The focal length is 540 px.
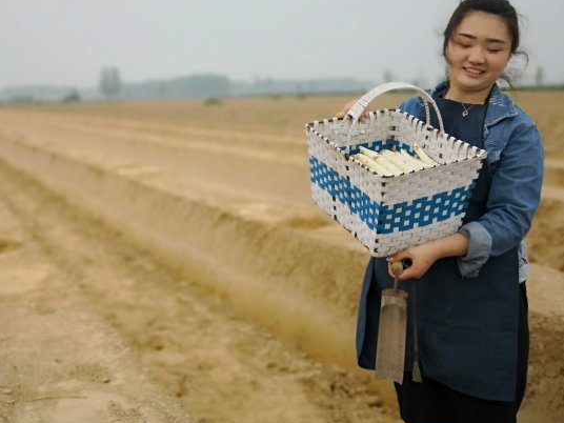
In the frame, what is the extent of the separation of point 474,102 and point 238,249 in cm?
380

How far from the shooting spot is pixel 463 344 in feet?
5.57

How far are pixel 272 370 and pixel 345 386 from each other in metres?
0.52

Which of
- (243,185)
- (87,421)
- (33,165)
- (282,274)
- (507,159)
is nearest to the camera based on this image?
(507,159)

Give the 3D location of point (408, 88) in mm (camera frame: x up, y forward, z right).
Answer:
(365, 1608, 375)

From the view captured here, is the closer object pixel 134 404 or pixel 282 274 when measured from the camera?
pixel 134 404

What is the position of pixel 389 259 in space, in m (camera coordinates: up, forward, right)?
(-0.14, 1.62, 0.31)

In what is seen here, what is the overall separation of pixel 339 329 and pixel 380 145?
236 cm

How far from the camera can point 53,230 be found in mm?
7367

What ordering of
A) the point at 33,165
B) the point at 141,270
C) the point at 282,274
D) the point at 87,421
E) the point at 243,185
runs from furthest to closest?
the point at 33,165, the point at 243,185, the point at 141,270, the point at 282,274, the point at 87,421

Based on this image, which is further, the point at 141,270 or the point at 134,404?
the point at 141,270

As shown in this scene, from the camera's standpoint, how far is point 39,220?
7.95 metres

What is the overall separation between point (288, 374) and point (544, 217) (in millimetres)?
4072

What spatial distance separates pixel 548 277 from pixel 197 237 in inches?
138

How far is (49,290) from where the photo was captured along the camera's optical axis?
12.6 feet

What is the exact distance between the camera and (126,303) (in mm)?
4890

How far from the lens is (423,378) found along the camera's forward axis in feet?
6.01

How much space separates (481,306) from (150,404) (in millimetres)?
1551

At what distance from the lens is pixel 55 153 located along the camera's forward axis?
1148 cm

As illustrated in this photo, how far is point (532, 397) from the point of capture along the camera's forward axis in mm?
2923

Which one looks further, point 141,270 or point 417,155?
point 141,270

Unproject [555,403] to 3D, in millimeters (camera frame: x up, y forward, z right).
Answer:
(-946, 2830, 1348)

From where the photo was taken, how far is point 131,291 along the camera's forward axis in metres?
5.19
